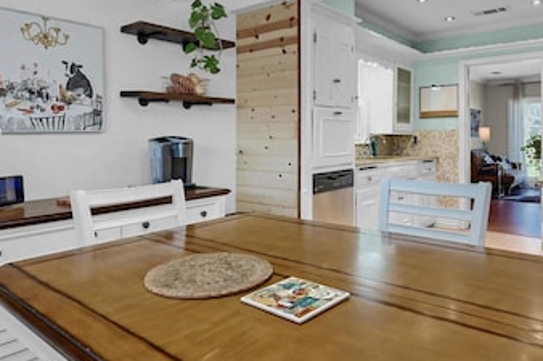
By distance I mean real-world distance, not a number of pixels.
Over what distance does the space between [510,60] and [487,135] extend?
450 cm

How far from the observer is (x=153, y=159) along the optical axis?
270 cm

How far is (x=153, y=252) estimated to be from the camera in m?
1.37

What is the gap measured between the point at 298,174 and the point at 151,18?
4.88ft

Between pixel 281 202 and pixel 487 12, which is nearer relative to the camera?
pixel 281 202

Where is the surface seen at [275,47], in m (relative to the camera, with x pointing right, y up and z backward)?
(0.04, 1.03, -3.14)

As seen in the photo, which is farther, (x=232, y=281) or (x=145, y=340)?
(x=232, y=281)

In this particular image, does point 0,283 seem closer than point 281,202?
Yes

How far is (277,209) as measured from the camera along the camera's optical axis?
326 centimetres

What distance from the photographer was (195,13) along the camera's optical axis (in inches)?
112

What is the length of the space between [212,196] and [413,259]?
1.62m

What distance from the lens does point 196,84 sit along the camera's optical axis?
118 inches

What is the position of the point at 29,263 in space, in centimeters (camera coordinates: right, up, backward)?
(-68, -23, -127)

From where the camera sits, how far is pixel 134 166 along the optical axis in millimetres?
2796

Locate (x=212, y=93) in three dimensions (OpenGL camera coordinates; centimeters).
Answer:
(-45, 70, -331)

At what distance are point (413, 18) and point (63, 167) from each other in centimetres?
417

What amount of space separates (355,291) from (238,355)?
370mm

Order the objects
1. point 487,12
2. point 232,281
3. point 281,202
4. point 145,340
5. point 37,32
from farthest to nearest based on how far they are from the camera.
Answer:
point 487,12 > point 281,202 > point 37,32 > point 232,281 > point 145,340

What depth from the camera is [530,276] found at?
3.61 feet

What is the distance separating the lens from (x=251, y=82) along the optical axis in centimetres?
333

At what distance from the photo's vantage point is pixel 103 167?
265 cm

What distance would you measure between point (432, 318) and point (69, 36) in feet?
7.91

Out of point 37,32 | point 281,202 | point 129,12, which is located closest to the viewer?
point 37,32
